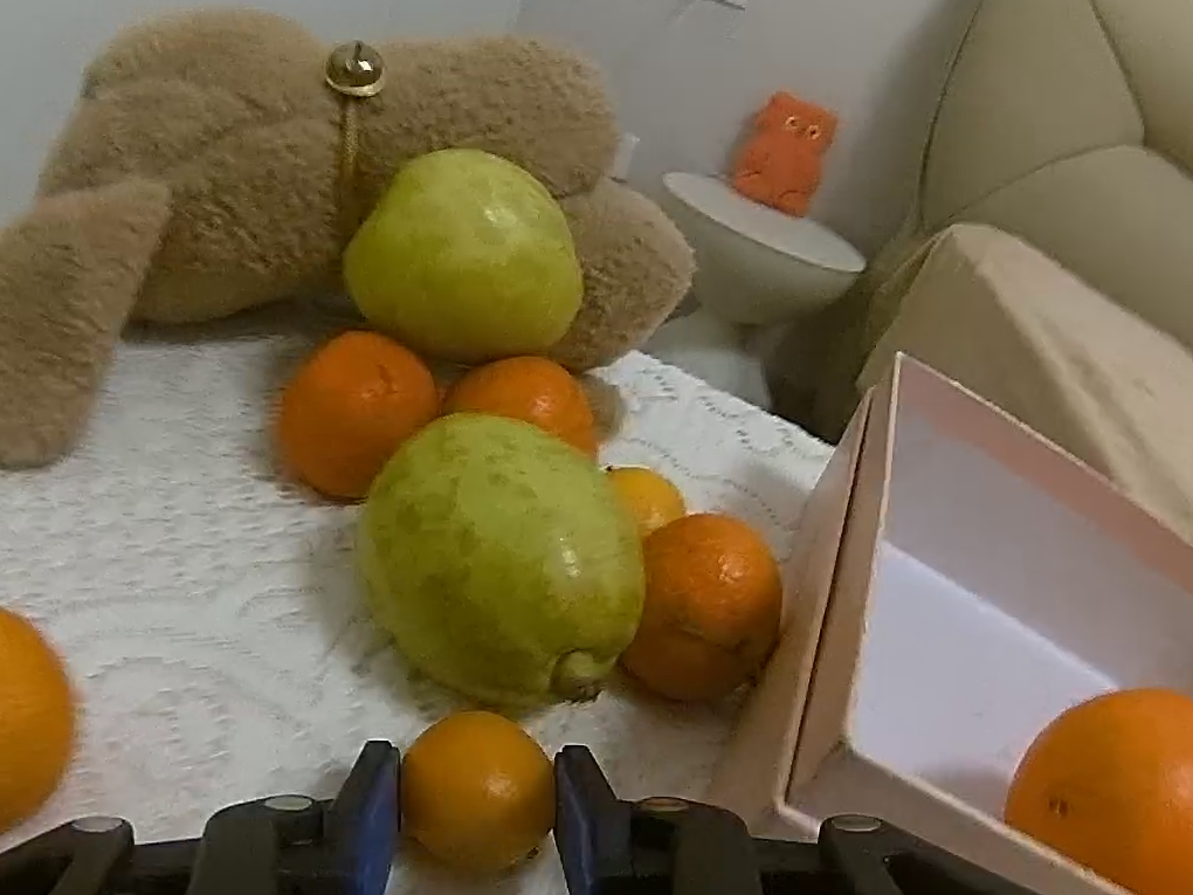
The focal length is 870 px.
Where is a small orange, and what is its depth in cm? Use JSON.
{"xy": [477, 791], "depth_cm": 13.0}
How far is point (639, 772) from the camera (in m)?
0.19
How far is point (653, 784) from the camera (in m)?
0.19
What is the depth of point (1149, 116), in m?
0.89
